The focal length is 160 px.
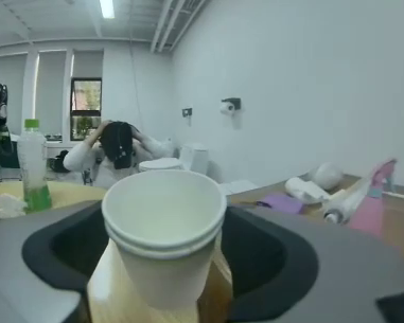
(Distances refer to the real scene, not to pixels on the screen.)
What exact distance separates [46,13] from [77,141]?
259.6cm

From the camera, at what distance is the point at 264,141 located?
1157 millimetres

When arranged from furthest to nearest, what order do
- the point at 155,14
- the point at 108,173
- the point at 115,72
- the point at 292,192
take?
the point at 115,72, the point at 155,14, the point at 108,173, the point at 292,192

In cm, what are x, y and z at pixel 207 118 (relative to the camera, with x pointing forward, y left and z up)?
(187.4, -7.3, 50.7)

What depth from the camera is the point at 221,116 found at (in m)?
1.61

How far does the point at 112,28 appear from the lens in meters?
2.05

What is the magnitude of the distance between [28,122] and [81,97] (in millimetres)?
3379

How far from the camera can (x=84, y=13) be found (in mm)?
1446

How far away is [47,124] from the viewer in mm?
2321

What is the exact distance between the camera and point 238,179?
1470 millimetres

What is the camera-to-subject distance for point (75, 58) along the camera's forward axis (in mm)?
2215

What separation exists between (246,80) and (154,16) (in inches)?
86.58

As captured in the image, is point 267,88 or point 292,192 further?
point 267,88

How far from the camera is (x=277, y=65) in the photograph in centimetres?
92.8

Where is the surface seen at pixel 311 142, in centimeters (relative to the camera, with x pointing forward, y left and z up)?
(84.5, -60.6, 8.0)

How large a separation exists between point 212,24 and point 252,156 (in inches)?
60.23

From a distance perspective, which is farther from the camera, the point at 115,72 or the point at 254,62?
the point at 115,72
